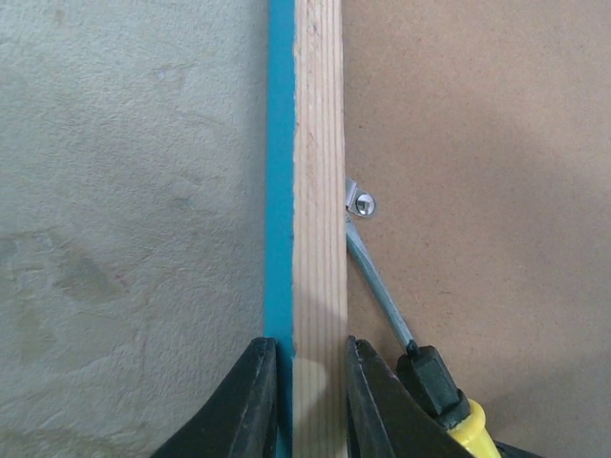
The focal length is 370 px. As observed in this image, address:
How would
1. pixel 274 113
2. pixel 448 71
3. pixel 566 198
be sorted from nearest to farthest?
pixel 274 113 → pixel 448 71 → pixel 566 198

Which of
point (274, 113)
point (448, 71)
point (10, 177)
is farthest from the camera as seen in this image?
point (448, 71)

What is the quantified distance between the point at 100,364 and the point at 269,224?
0.172ft

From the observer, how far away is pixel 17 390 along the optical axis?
78mm

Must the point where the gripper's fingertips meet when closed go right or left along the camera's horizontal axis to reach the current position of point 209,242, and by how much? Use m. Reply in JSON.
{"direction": "left", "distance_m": 0.027}

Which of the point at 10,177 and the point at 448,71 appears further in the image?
the point at 448,71

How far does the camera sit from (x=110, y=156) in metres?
0.091

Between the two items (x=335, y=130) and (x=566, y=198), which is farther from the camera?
(x=566, y=198)

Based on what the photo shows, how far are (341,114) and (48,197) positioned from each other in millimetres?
74

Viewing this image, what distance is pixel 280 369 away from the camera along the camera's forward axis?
89 mm

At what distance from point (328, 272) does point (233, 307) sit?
2.9 centimetres

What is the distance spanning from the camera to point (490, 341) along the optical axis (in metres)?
0.126

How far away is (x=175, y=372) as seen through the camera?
0.302 ft

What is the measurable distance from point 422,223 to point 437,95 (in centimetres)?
4.6

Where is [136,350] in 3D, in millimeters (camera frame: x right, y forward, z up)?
(-41, 89, -29)

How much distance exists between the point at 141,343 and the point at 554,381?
0.144 metres

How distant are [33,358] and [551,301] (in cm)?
16.6

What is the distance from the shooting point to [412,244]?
11.7cm

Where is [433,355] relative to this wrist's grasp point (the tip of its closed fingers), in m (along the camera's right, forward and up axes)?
(0.033, 0.004, 0.000)

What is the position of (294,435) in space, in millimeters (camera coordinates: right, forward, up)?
(-3, 81, -45)

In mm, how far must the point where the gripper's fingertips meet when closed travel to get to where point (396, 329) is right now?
27

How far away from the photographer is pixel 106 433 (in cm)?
8.4

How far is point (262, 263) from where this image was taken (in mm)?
105

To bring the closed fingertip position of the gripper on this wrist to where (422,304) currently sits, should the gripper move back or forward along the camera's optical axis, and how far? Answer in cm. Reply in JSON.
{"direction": "forward", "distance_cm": 2.0}

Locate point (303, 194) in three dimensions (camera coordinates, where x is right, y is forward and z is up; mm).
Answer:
(-1, 91, 9)

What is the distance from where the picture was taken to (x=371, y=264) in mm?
105
